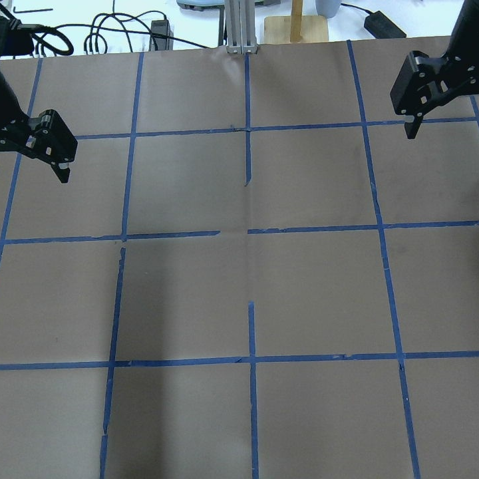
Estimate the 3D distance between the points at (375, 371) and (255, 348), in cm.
20.2
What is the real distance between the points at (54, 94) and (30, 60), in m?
0.137
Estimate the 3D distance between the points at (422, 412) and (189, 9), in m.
1.095
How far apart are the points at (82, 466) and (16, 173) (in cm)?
59.1
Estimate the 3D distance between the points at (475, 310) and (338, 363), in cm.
25.7
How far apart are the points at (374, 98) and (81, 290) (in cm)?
71.7
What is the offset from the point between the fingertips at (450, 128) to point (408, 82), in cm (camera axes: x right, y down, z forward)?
-7.5, -2.5, -7.6
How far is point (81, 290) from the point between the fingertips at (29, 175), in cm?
32.6
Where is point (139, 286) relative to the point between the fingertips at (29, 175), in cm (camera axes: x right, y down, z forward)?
7.9, 16.6, 27.1
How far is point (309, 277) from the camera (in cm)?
83.9
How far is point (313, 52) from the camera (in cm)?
105.6
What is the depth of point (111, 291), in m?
0.847
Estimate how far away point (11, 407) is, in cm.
77.3
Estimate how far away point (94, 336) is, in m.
0.819
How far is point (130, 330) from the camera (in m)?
0.818
